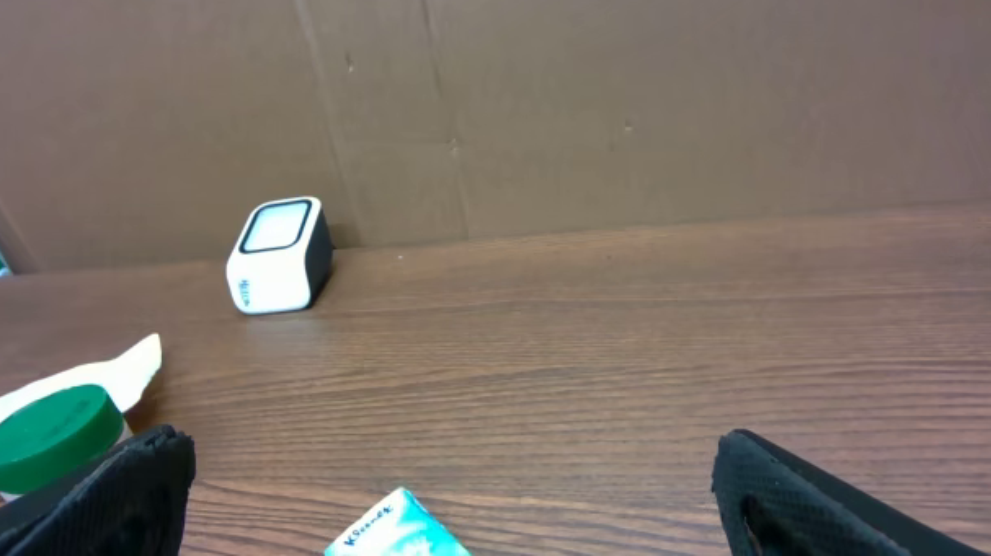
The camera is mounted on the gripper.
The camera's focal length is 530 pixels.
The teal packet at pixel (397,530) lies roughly 20 centimeters from the fingertips.
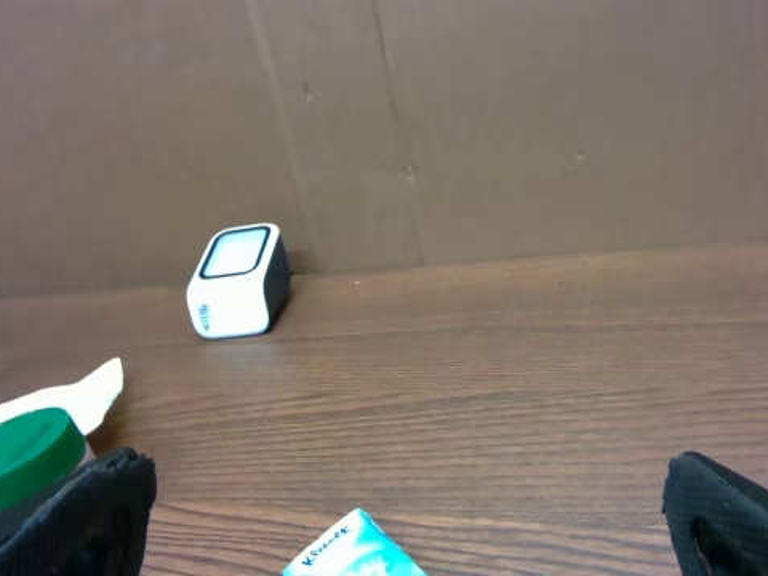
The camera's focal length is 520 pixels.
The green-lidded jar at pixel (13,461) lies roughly 31 centimeters from the fingertips.
